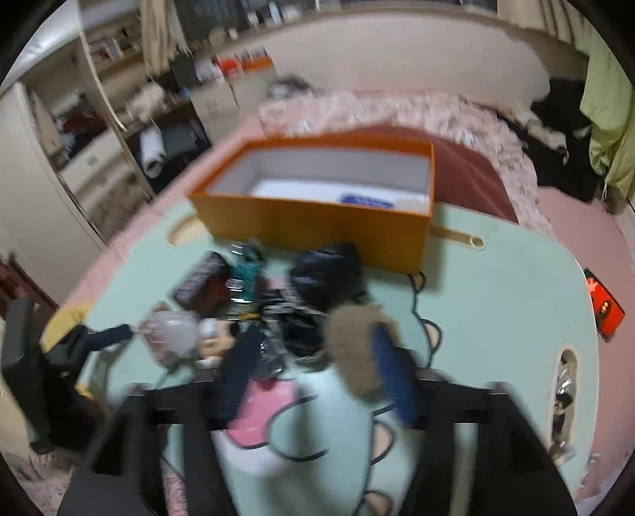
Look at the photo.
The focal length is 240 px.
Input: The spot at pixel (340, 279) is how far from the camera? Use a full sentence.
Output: From the lens, the spot at pixel (340, 279) is about 171 mm away.
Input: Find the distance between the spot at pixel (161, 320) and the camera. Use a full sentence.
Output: Along the camera's viewing axis, the spot at pixel (161, 320) is 158 mm out.
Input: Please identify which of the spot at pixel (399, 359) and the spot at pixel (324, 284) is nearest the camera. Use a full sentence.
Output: The spot at pixel (399, 359) and the spot at pixel (324, 284) differ in depth, and the closer of them is the spot at pixel (399, 359).
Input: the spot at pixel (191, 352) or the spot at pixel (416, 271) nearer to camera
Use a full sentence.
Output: Of the spot at pixel (191, 352) and the spot at pixel (416, 271), the one in front from the camera's view is the spot at pixel (191, 352).
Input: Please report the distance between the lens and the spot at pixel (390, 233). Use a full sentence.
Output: The photo places the spot at pixel (390, 233) at a depth of 171 mm.
